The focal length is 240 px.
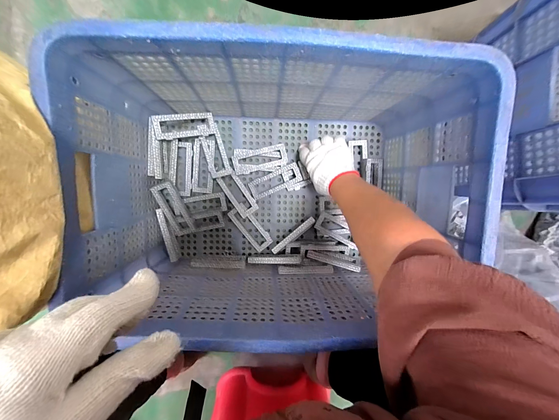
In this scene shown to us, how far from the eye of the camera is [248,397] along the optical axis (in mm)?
541

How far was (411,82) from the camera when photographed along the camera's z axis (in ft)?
1.105

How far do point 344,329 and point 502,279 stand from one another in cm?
18.7

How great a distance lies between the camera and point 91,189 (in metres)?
0.324

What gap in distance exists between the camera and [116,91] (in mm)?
363

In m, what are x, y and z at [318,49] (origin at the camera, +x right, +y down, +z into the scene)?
(0.043, -0.176, 0.268)

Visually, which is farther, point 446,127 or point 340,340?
point 446,127

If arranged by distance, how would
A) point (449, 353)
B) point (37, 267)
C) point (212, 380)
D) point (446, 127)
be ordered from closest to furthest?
point (449, 353) < point (37, 267) < point (446, 127) < point (212, 380)

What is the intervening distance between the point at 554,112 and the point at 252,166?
1.521 ft

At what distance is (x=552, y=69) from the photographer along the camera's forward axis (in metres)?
0.327

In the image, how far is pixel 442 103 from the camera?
14.21 inches

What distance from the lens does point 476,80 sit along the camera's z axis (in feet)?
0.977

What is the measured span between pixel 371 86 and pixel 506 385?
0.355m

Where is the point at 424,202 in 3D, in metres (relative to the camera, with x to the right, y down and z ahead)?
(0.246, -0.013, 0.415)

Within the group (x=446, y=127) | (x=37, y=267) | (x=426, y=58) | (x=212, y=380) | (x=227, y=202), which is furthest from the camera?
(x=212, y=380)

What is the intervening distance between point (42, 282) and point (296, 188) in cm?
41.8

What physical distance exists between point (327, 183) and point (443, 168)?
0.584ft

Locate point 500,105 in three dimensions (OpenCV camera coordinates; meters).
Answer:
(0.249, -0.118, 0.275)

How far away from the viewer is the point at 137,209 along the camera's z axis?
1.414 ft

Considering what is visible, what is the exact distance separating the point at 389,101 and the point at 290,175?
227 mm

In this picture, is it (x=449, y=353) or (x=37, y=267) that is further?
(x=37, y=267)

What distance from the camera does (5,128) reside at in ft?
0.618

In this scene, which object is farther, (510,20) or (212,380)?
(212,380)
